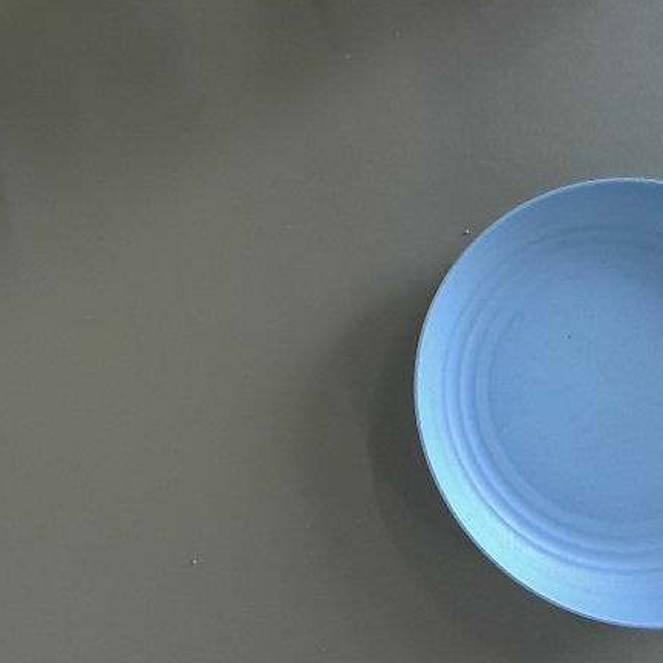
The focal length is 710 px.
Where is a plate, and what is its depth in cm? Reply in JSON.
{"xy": [568, 386], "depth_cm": 38.2}
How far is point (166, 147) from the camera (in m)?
0.417
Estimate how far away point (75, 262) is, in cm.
41.0
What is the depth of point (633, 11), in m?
0.413
